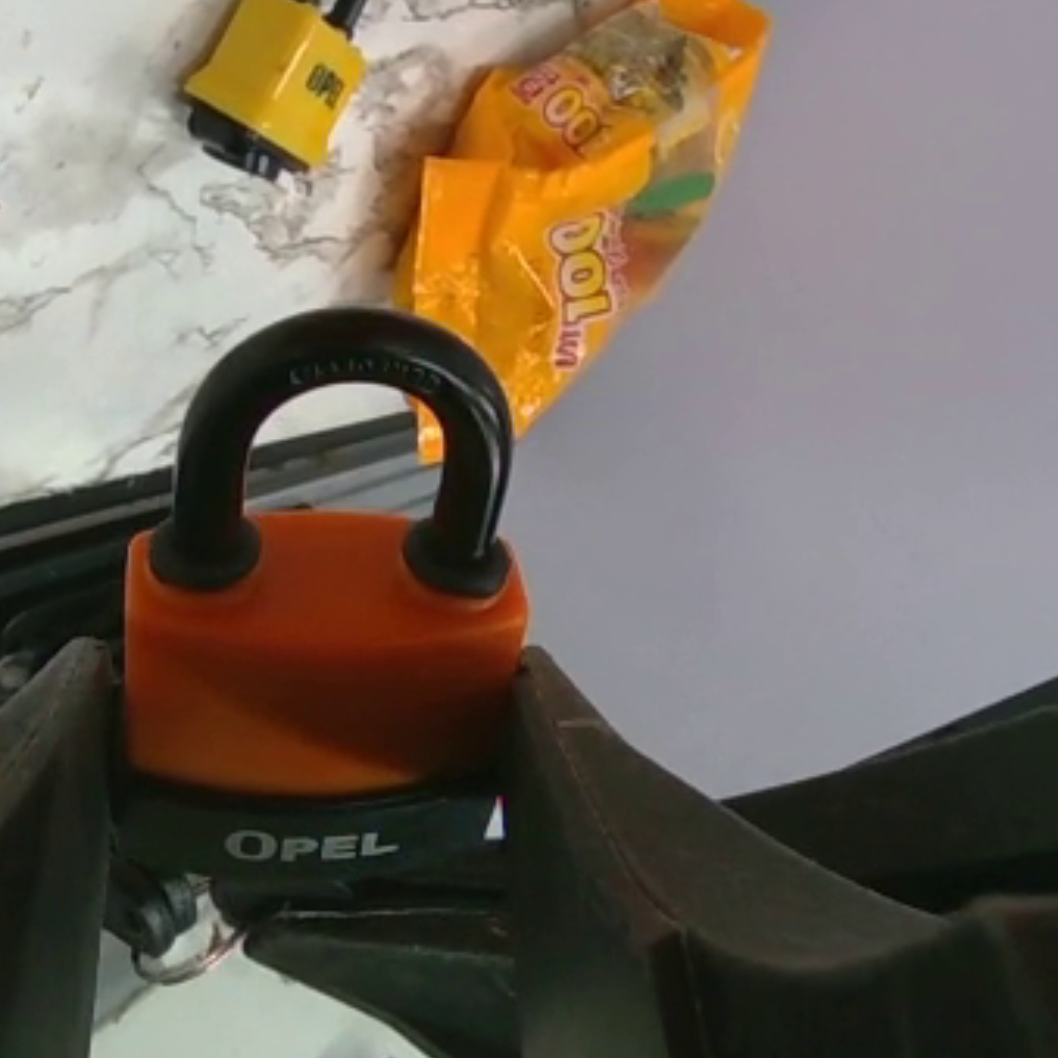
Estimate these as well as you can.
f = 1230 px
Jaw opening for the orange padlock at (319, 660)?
about 1.6 inches
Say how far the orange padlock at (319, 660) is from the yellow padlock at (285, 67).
about 9.0 inches
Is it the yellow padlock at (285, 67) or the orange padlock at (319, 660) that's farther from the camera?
the yellow padlock
